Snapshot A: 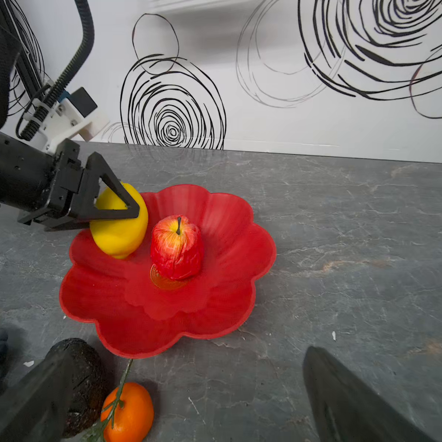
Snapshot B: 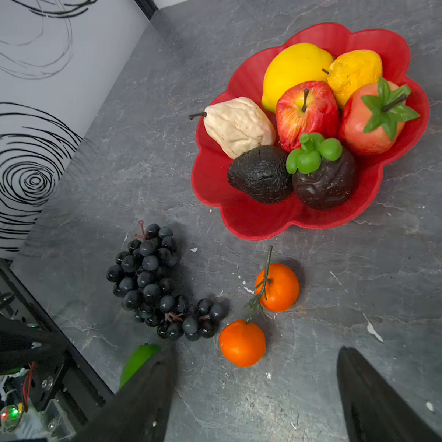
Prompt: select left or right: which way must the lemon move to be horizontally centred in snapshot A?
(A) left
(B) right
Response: B

